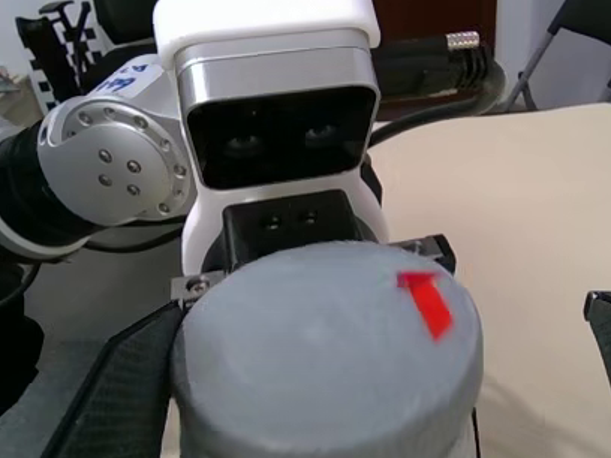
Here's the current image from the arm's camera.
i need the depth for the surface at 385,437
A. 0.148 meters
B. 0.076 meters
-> B
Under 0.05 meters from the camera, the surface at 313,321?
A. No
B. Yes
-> A
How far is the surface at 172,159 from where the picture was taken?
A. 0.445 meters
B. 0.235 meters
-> B
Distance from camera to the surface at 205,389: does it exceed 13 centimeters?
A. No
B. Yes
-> A
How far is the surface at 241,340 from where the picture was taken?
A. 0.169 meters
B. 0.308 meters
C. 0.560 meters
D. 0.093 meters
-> D
